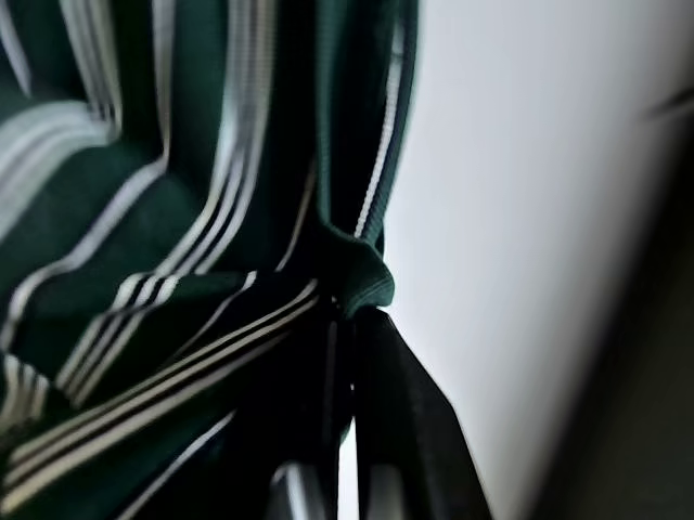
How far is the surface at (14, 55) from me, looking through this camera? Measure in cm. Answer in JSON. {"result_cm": 11.5}
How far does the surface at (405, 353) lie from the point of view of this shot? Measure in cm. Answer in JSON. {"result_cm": 7.0}
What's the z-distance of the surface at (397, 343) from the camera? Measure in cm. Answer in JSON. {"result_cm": 7.3}
